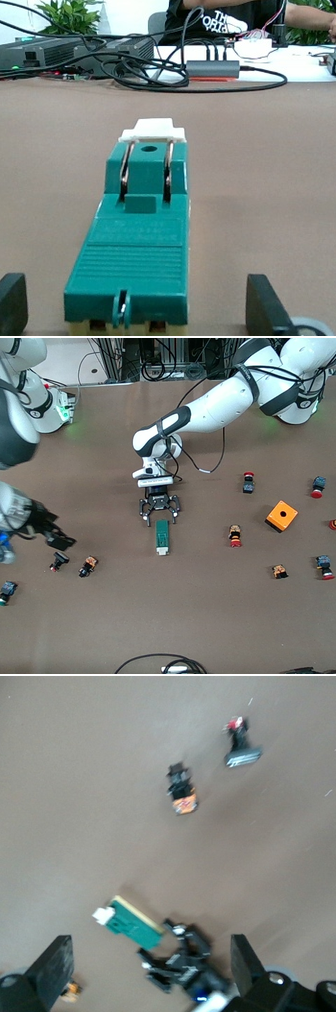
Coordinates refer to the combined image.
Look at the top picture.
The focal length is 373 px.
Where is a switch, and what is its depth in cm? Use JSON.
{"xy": [131, 243], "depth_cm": 15.2}
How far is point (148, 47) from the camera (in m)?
0.79
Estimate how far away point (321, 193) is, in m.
0.26
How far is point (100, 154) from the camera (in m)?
0.33
